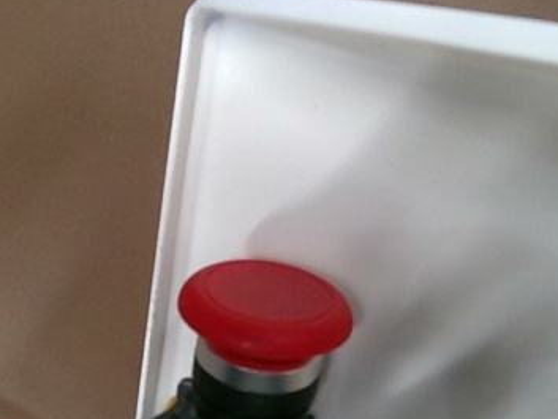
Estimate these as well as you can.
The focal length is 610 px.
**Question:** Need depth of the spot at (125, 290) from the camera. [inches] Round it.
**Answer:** 13 in

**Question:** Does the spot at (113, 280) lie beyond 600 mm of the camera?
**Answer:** no

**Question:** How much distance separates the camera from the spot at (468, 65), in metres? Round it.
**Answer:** 0.14 m

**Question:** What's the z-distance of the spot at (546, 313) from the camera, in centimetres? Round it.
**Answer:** 15 cm

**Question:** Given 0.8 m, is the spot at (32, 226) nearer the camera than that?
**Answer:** yes

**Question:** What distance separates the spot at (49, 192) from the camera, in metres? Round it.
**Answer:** 0.32 m

